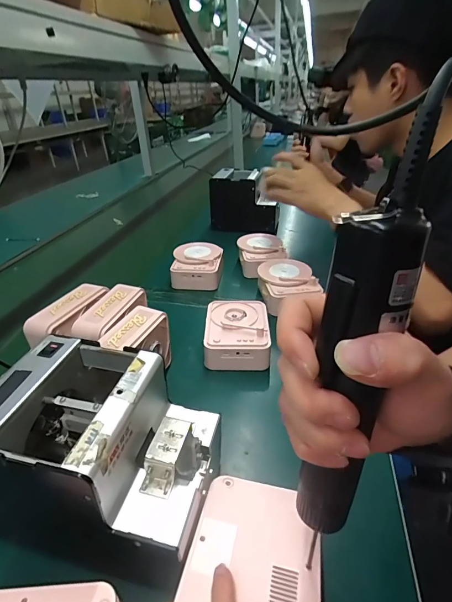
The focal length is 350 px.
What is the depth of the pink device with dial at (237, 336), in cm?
55.3
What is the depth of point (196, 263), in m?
0.726
